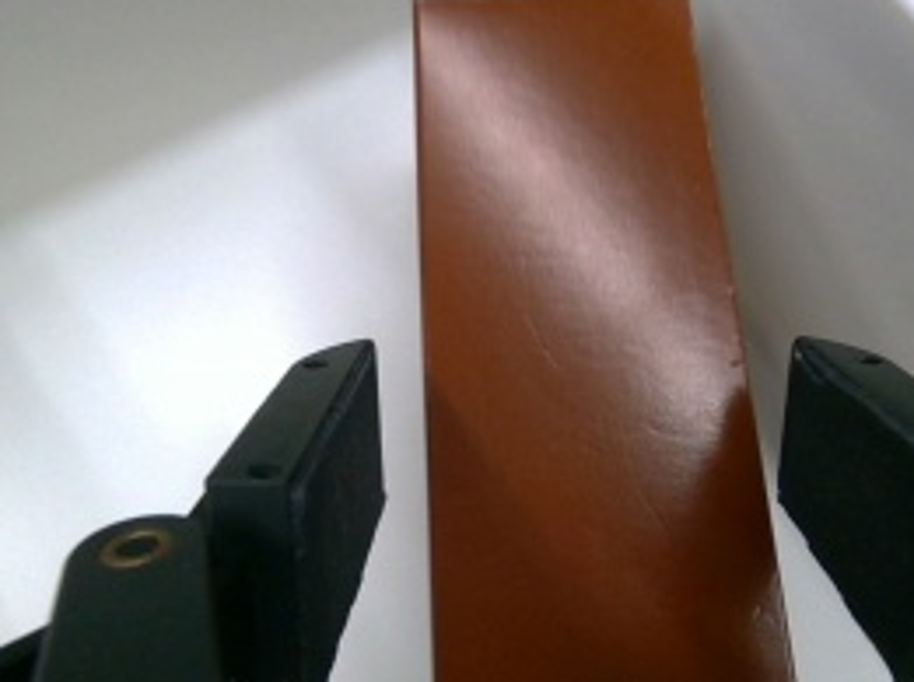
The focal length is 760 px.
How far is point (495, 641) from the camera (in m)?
0.085
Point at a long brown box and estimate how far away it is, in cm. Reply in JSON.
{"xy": [614, 655], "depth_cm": 8.5}
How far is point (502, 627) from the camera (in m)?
0.086
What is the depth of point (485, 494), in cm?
8.9
